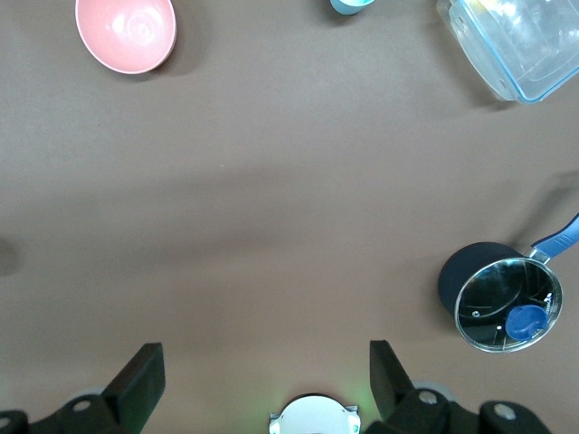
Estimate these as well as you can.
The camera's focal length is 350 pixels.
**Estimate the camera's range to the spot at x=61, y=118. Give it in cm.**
56.2 centimeters

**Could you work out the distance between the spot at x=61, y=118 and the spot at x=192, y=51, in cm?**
24.3 centimeters

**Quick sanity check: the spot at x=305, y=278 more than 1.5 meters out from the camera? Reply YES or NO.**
NO

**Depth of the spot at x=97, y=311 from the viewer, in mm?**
659 millimeters

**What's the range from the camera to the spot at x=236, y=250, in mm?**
621 millimeters

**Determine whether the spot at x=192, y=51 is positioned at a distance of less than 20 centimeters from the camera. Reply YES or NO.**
NO

